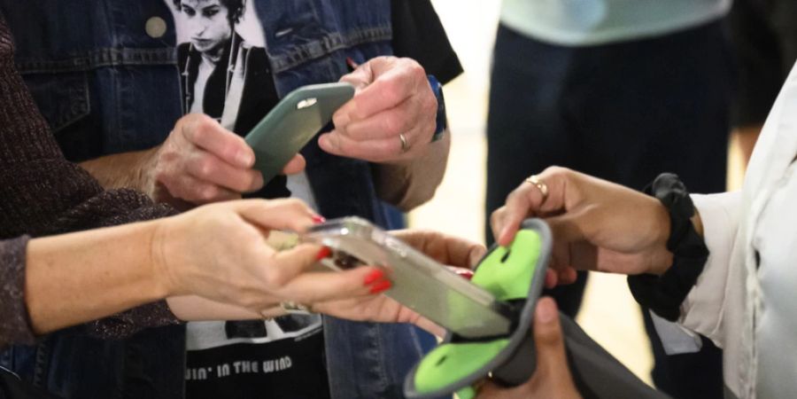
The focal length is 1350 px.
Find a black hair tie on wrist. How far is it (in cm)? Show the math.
Position in the image: (681, 249)
Edges: (665, 318), (677, 176)
Size in pixels = sqrt((677 - 665)**2 + (318 - 176)**2) = 143 px
Real size ~ 12.2 cm
Distance = focal length * real size / size in pixels = 1350 * 12.2 / 143 = 115.2 cm
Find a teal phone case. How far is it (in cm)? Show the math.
Position in the image: (294, 124)
Edges: (254, 165), (344, 82)
Size in pixels = sqrt((344 - 254)**2 + (165 - 82)**2) = 122 px
Real size ~ 9.6 cm
Distance = focal length * real size / size in pixels = 1350 * 9.6 / 122 = 106.2 cm
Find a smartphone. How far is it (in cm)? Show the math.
Position in the image: (415, 277)
Edges: (318, 224), (509, 331)
Size in pixels = sqrt((509 - 318)**2 + (331 - 224)**2) = 219 px
Real size ~ 14.5 cm
Distance = focal length * real size / size in pixels = 1350 * 14.5 / 219 = 89.4 cm
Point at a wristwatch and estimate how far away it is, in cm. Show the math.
Position in the image: (440, 108)
Edges: (434, 75), (440, 138)
Size in pixels = sqrt((440 - 434)**2 + (138 - 75)**2) = 63 px
Real size ~ 5.7 cm
Distance = focal length * real size / size in pixels = 1350 * 5.7 / 63 = 122.1 cm
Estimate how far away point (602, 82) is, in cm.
150.3
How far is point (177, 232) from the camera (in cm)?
89.2
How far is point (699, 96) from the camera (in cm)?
148.9
